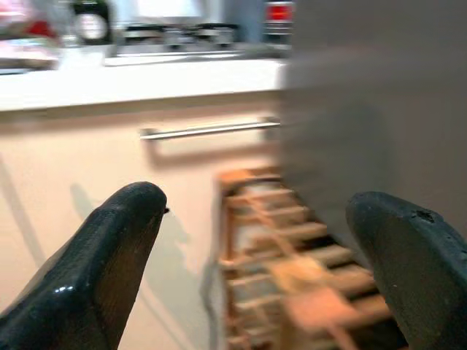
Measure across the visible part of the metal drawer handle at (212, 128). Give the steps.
Real span ≈ 21.2 cm
Opposite edges: (140, 135), (278, 122)
Apparent span = √((278 − 140)² + (135 − 122)²) = 139 px
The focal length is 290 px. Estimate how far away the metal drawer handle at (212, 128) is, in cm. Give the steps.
Distance from the camera = focal length × real span / apparent span = 290 × 21.2 / 139 = 44.2 cm
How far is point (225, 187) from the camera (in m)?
0.46
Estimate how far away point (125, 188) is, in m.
0.09
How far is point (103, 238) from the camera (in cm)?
6.5
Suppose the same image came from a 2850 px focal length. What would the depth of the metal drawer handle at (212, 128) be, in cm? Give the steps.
Distance from the camera = focal length × real span / apparent span = 2850 × 21.2 / 139 = 434.7 cm
